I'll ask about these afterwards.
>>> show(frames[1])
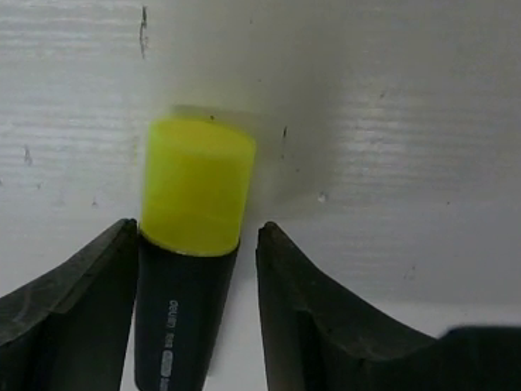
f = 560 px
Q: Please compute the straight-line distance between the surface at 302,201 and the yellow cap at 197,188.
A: 0.033 metres.
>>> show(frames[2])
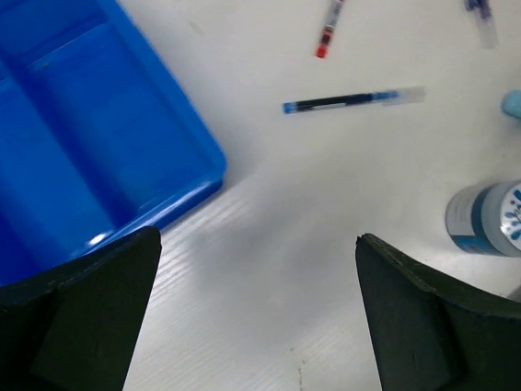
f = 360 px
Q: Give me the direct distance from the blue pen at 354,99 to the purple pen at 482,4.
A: 0.177 metres.
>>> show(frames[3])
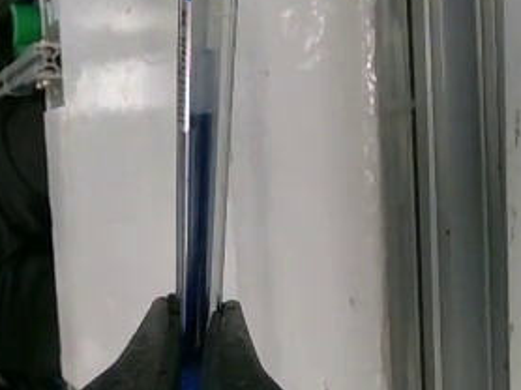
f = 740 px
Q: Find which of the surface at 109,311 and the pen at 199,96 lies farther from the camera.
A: The surface at 109,311.
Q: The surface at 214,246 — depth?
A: 0.133 metres.
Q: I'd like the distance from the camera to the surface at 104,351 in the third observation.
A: 0.721 metres.
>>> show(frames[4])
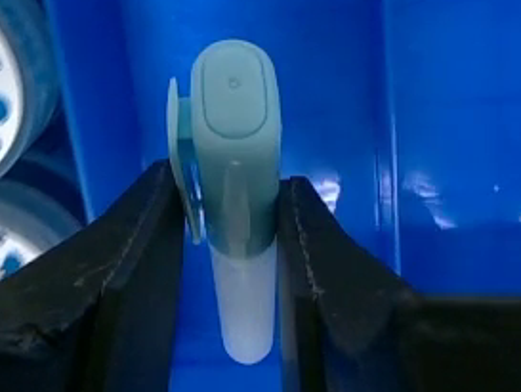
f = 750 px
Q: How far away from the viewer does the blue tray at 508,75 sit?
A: 0.239 metres.
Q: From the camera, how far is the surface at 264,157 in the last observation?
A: 0.130 metres.
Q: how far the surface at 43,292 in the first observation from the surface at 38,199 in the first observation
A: 0.070 metres.
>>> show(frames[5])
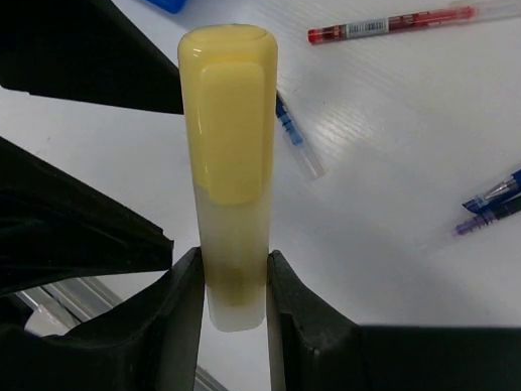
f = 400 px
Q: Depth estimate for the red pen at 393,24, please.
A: 0.288 metres.
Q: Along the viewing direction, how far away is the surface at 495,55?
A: 0.275 metres.
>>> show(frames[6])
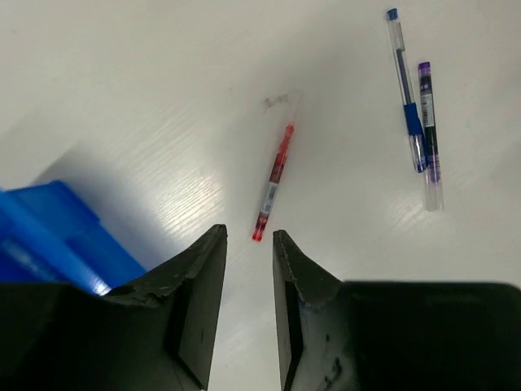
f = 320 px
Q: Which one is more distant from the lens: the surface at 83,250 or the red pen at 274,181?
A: The red pen at 274,181.
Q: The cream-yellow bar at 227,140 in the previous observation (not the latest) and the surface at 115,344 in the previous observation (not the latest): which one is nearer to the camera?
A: The surface at 115,344 in the previous observation (not the latest).
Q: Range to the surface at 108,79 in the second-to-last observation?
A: 0.150 metres.
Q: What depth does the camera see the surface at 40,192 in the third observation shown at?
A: 0.953 metres.
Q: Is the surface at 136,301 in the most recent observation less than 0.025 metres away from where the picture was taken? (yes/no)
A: No.
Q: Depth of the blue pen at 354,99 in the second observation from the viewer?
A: 0.339 metres.
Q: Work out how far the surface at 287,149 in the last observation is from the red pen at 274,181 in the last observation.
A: 0.032 metres.
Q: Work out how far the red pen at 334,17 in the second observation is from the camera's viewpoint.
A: 0.346 metres.
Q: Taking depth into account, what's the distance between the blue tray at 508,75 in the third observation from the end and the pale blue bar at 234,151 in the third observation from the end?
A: 0.143 metres.
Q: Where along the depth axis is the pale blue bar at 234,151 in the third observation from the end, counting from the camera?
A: 0.128 metres.
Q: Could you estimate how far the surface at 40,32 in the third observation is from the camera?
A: 0.837 metres.
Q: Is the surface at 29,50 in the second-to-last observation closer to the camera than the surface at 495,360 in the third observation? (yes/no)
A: Yes.
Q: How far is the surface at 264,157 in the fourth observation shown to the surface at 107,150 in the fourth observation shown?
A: 0.100 metres.
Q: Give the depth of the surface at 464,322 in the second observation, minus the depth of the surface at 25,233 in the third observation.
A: -0.924 metres.
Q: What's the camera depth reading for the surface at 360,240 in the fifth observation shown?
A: 0.311 metres.
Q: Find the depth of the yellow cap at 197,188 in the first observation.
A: 0.133 metres.
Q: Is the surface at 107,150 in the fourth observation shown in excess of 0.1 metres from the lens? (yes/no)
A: Yes.
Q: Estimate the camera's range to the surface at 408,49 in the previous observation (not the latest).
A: 0.291 metres.
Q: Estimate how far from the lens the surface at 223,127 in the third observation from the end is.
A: 0.128 metres.
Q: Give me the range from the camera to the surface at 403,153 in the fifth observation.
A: 0.297 metres.
